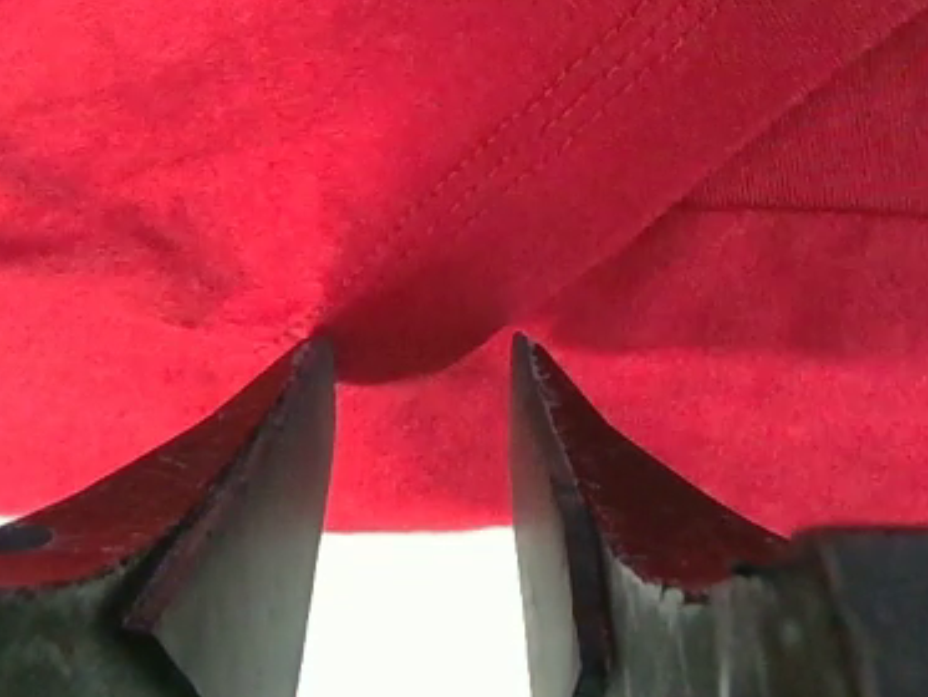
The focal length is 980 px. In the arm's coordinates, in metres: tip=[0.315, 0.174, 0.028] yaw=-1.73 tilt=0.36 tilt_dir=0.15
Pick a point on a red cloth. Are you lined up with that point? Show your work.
Red cloth: pixel (727, 21)
Going straight down, the gripper lands at: (420, 351)
Gap right in the image ≈ 0.039 m
Gap up in the image ≈ 0.053 m
Image right, in the arm's axes = (cos(yaw), sin(yaw)) = (cos(-1.73), sin(-1.73)) = (-0.159, -0.987)
Image up, in the arm's axes = (-sin(yaw), cos(yaw)) = (0.987, -0.159)
Move = gap right × image right + gap up × image up = 0.039 × (-0.159, -0.987) + 0.053 × (0.987, -0.159) = (0.046, -0.047) m
New position = tip + move = (0.315, 0.174) + (0.046, -0.047) = (0.361, 0.127) m
Length of the move = √(0.046² + (-0.047)²) = 0.066 m
Lined up (within 0.02 m)? 0.066 ≥ 0.02, so no
